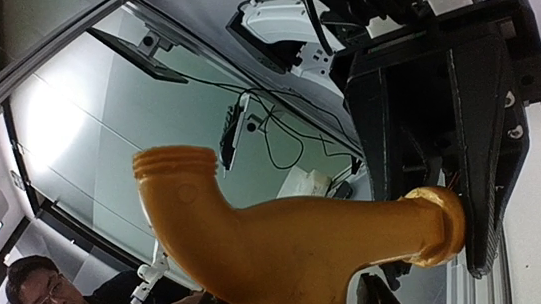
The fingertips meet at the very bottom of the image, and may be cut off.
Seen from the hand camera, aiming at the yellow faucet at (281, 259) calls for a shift up.
